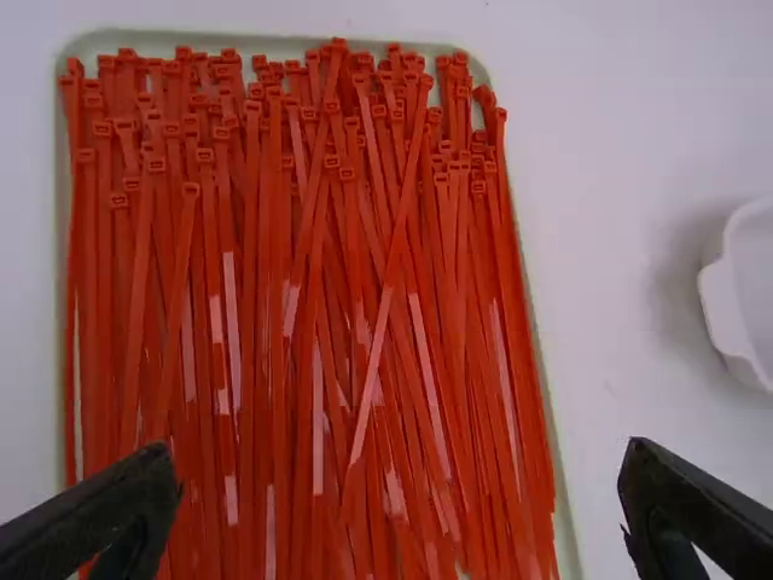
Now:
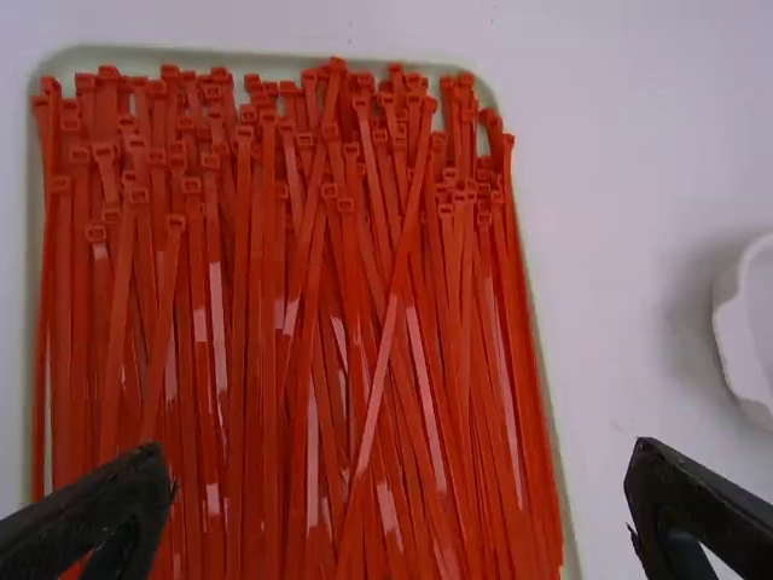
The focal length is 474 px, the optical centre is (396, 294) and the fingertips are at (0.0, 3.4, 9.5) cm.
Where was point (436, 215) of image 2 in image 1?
[432, 184]
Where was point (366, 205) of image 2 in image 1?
[366, 174]
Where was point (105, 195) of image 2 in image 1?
[126, 164]
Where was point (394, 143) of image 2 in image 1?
[392, 116]
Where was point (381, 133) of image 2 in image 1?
[379, 108]
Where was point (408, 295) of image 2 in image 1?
[407, 259]
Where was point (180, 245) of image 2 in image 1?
[195, 210]
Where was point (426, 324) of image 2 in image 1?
[425, 287]
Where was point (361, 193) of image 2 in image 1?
[362, 163]
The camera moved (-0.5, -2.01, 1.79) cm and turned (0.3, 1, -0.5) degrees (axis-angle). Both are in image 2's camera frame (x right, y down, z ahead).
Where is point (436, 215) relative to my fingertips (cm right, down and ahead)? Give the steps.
Same point in image 1: (432, 184)
Lens distortion: small
With the camera's turn undone = (432, 184) rotated by (-0.3, -1, 0.5) degrees = (425, 187)
Shift in y = 187 − 215 = -28 px
Pixels from centre = 187 − 294 = -107 px
Depth = (focal length × move down − pixels from centre × move ahead) ÷ shift = (474 × (-2.01) − (-107) × 1.79) ÷ (-28) = (-952.74 − (-191.53)) ÷ (-28) = -761.21 ÷ (-28) = 27.2 cm
Right of the camera = (x − centre x) × depth ÷ focal length = (436 − 396) × 27.2 ÷ 474 = 2.3 cm
Down from the camera = (y − centre y) × depth ÷ focal length = (215 − 294) × 27.2 ÷ 474 = -4.5 cm
From the fingertips = (right, down, depth) − fingertips = (2.3, -4.5, 27.2) − (0.0, 3.4, 9.5) = (2.3, -7.9, 17.7) cm
Between the fingers? no
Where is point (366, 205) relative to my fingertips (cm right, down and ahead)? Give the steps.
Same point in image 1: (366, 174)
Lens distortion: small
With the camera's turn undone = (366, 174) rotated by (-0.3, -1, 0.5) degrees = (359, 176)
Shift in y = 176 − 205 = -29 px
Pixels from centre = 176 − 294 = -118 px
Depth = (focal length × move down − pixels from centre × move ahead) ÷ shift = (474 × (-2.01) − (-118) × 1.79) ÷ (-29) = (-952.74 − (-211.22)) ÷ (-29) = -741.52 ÷ (-29) = 25.6 cm
Right of the camera = (x − centre x) × depth ÷ focal length = (366 − 396) × 25.6 ÷ 474 = -1.6 cm
Down from the camera = (y − centre y) × depth ÷ focal length = (205 − 294) × 25.6 ÷ 474 = -4.8 cm
From the fingertips = (right, down, depth) − fingertips = (-1.6, -4.8, 25.6) − (0.0, 3.4, 9.5) = (-1.6, -8.2, 16.1) cm
Between the fingers? no
